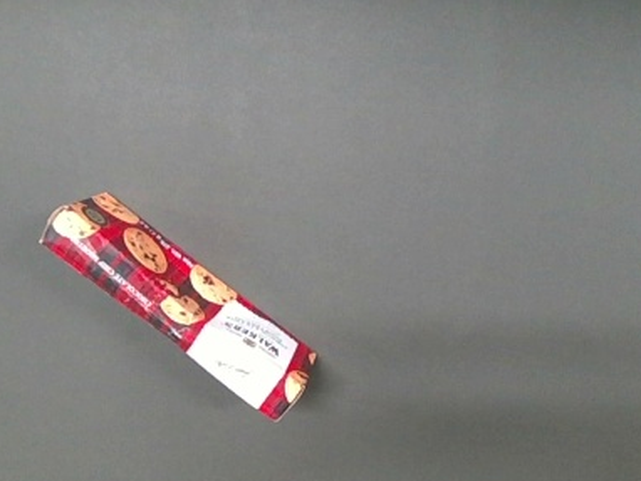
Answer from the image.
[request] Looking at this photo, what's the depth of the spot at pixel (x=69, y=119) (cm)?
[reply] 53.7 cm
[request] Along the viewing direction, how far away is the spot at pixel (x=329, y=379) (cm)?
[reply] 57.9 cm
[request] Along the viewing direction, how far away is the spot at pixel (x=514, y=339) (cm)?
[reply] 57.8 cm
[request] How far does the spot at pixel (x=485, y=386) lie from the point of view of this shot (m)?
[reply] 0.584 m
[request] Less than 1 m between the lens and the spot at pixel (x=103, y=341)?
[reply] yep
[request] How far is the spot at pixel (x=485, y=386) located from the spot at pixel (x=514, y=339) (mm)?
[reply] 50 mm
